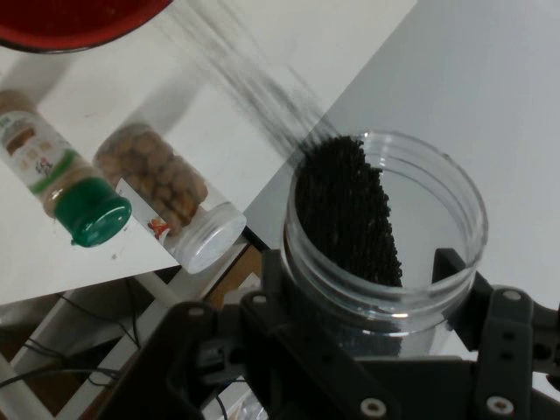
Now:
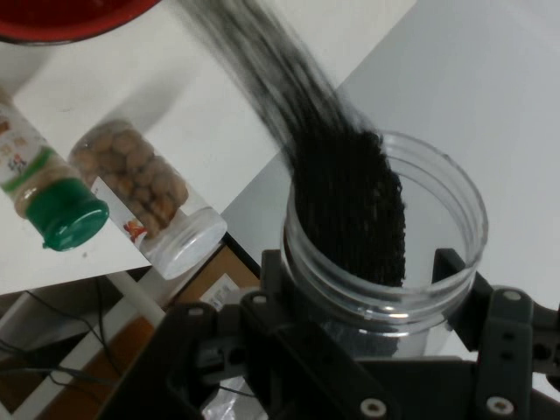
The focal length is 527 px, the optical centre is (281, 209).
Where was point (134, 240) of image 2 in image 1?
[158, 237]
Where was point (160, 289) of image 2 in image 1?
[190, 289]
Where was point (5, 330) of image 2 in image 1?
[45, 335]
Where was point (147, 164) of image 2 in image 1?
[167, 164]
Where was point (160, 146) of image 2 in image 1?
[178, 146]
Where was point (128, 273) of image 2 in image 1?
[157, 274]
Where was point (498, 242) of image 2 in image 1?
[525, 228]
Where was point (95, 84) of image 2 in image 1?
[114, 89]
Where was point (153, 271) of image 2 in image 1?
[181, 270]
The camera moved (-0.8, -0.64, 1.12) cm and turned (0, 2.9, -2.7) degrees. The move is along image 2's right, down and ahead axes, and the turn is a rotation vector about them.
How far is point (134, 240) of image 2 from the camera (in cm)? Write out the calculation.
In image 1: (158, 237)
Lens distortion: small
With the camera's turn undone = (158, 237) rotated by (0, -2.9, 2.7) degrees = (128, 231)
Parallax in y = 231 - 240 = -9 px, too small to triangulate
Estimated depth ~ 40.2 cm
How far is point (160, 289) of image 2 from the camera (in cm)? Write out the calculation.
In image 1: (190, 289)
Lens distortion: small
With the camera's turn undone = (190, 289) rotated by (0, -2.9, 2.7) degrees = (159, 285)
Parallax in y = 285 - 289 = -4 px, too small to triangulate
Estimated depth ~ 129.9 cm
